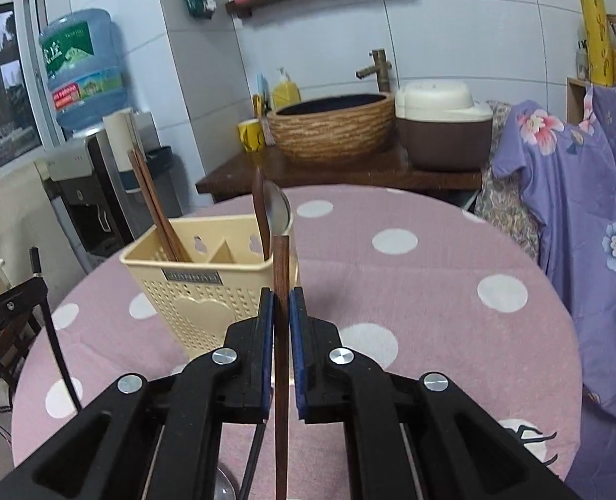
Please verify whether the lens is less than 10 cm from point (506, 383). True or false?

False.

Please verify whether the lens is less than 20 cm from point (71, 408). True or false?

False.

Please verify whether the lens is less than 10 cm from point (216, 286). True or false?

False.

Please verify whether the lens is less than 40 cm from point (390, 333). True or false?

True.

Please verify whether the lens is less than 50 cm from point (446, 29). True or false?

False.

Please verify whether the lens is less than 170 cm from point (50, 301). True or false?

True.

